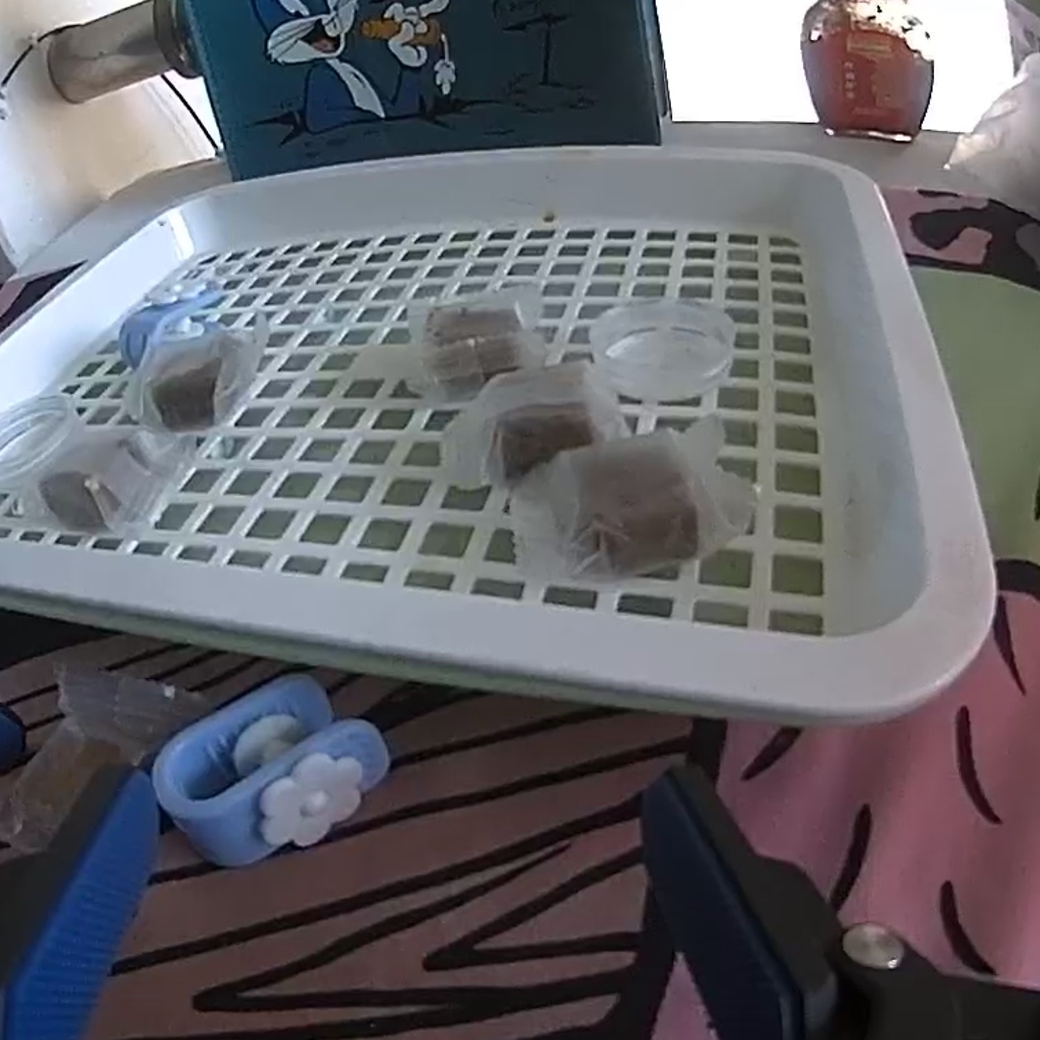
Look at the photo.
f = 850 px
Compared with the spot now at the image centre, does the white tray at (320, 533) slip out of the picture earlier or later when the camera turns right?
earlier
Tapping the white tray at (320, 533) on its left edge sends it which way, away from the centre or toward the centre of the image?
toward the centre
